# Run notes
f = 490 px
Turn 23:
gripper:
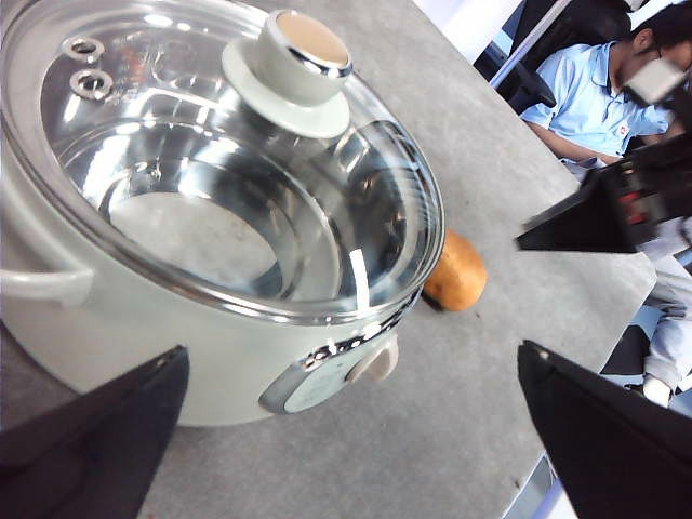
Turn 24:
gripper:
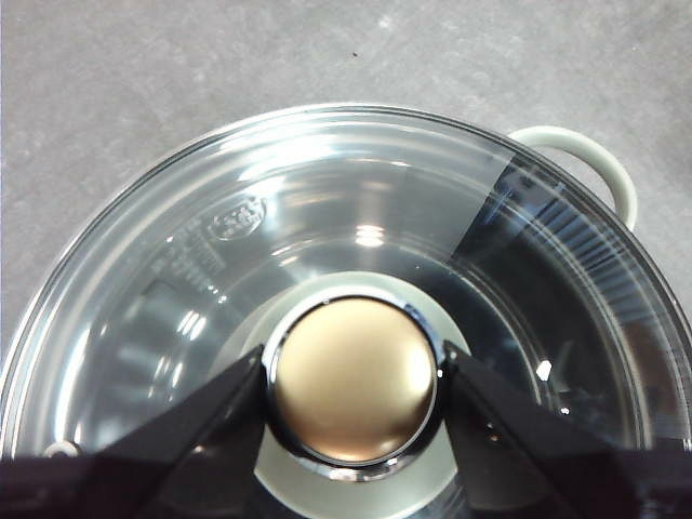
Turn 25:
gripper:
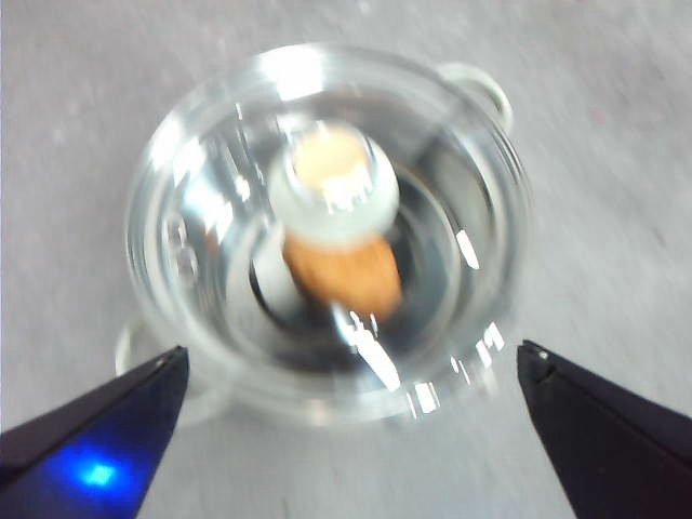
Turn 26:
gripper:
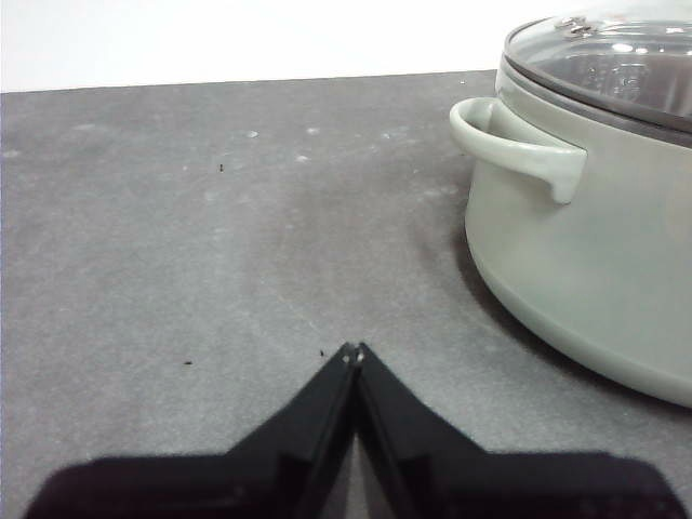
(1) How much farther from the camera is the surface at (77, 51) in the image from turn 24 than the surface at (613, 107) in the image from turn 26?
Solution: 8.3 in
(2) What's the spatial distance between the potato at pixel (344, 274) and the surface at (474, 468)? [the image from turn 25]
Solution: About 7.3 in
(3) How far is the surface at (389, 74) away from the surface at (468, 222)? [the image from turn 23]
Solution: About 11.1 in
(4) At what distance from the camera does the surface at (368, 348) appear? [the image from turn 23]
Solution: About 10.0 in
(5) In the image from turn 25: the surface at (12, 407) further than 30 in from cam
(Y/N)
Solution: N
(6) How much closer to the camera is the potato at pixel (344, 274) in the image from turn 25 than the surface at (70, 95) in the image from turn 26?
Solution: 12.3 in
